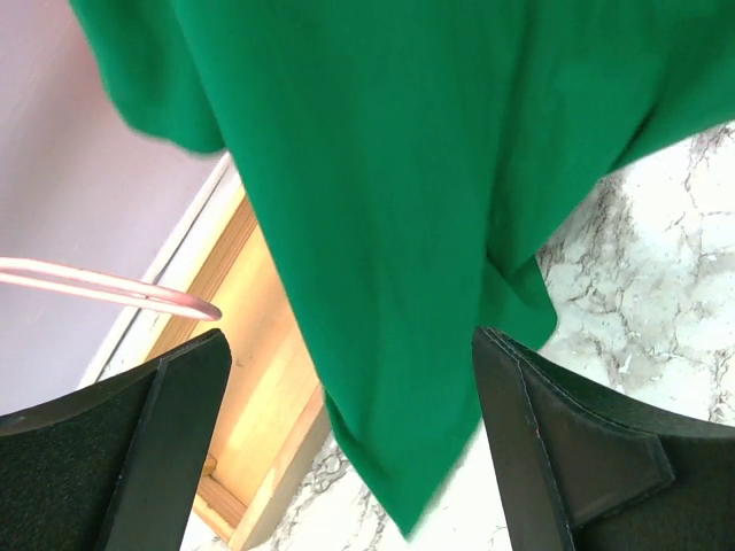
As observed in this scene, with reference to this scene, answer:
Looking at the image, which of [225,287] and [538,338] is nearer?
[538,338]

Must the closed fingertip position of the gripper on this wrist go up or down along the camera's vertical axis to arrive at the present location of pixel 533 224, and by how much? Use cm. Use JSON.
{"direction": "up", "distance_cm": 6.5}

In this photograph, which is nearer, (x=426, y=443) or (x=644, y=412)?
(x=644, y=412)

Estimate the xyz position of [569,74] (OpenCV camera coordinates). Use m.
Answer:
(0.118, -0.124, 0.266)

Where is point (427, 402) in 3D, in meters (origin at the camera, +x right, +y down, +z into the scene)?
(0.043, 0.093, 0.347)

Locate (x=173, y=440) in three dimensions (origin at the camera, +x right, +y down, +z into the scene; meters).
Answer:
(-0.047, 0.037, 0.106)

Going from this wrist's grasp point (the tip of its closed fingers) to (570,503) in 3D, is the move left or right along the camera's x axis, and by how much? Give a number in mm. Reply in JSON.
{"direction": "right", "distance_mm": 42}

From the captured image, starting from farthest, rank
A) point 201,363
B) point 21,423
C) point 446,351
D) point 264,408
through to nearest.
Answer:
1. point 264,408
2. point 446,351
3. point 201,363
4. point 21,423

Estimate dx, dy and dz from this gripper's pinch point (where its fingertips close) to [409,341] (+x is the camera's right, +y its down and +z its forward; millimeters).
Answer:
(32, 21, 151)

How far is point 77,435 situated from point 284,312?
1.534ft

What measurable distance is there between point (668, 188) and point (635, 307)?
0.126 metres

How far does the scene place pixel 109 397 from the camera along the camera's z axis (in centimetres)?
8.6

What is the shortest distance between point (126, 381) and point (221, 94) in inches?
4.51

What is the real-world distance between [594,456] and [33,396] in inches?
27.37

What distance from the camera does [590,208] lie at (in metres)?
0.461

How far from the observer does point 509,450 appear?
0.112m

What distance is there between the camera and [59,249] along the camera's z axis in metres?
0.519

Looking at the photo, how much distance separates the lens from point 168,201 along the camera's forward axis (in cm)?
60.9

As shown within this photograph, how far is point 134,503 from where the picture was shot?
0.088 metres

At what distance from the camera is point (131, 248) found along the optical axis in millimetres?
594

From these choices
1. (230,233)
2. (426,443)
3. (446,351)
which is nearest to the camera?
(446,351)

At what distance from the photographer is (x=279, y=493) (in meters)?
0.442

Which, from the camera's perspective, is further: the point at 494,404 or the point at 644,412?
the point at 494,404

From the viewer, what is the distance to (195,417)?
11.9 centimetres

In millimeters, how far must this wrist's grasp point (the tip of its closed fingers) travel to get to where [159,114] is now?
177

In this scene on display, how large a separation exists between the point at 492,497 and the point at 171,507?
37.9 centimetres

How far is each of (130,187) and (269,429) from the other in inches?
13.49
